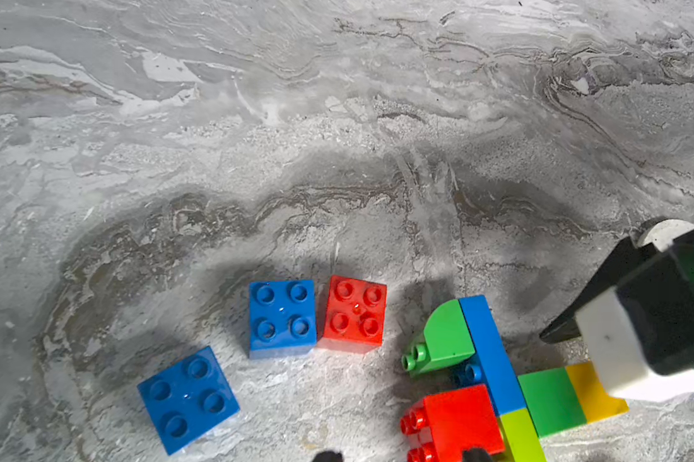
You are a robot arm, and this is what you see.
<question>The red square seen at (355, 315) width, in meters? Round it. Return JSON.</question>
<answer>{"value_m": 0.03}</answer>
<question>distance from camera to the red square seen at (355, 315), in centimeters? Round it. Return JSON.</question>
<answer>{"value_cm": 22}</answer>
